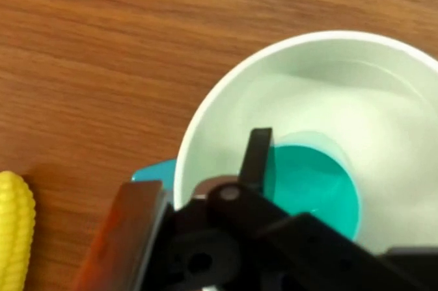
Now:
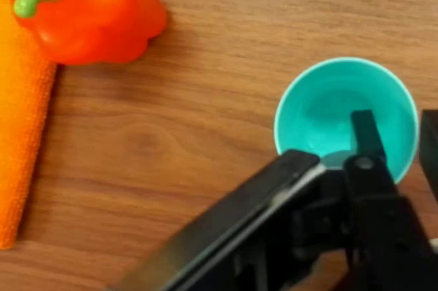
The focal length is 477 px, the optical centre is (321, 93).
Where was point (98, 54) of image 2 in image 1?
out of view
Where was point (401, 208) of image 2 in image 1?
on the gripper
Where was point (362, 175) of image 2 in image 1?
on the gripper
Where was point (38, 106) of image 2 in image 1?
out of view
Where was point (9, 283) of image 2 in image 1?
out of view
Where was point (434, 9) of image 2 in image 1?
out of view
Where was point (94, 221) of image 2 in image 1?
[5, 17]
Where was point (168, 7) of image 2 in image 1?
out of view
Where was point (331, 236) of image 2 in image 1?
on the gripper
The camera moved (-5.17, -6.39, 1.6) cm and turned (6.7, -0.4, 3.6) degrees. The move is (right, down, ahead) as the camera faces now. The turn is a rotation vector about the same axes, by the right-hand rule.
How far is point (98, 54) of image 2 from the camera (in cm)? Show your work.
Match in image 1: out of view, so can't triangulate
Depth by eye ≈ 20.2 cm
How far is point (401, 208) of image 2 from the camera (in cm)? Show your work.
Match in image 1: it moves with the camera, so can't triangulate
Depth by eye ≈ 10.2 cm
